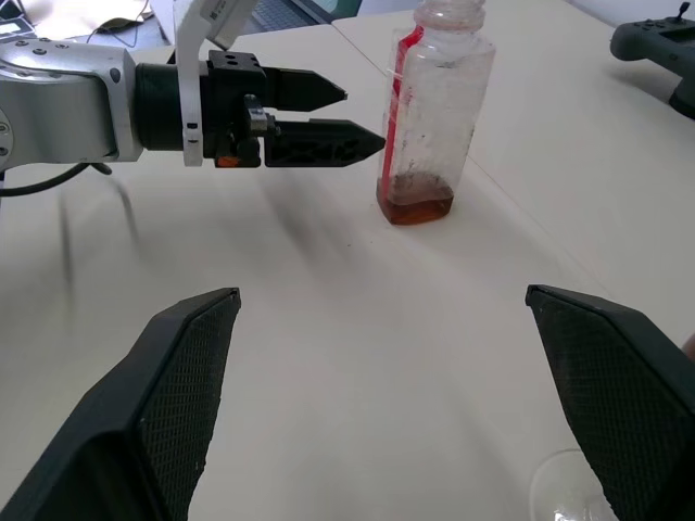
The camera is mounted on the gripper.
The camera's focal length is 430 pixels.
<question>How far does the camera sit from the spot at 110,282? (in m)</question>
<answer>Approximately 0.301 metres.</answer>
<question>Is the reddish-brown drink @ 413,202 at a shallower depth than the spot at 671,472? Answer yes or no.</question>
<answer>No.</answer>
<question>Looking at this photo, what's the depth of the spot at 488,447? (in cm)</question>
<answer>Approximately 23.5 centimetres.</answer>
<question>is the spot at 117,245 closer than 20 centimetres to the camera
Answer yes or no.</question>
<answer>No.</answer>
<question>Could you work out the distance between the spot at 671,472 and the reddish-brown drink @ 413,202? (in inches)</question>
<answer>Approximately 11.5 inches.</answer>
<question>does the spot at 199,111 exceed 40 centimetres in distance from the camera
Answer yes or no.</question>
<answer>No.</answer>
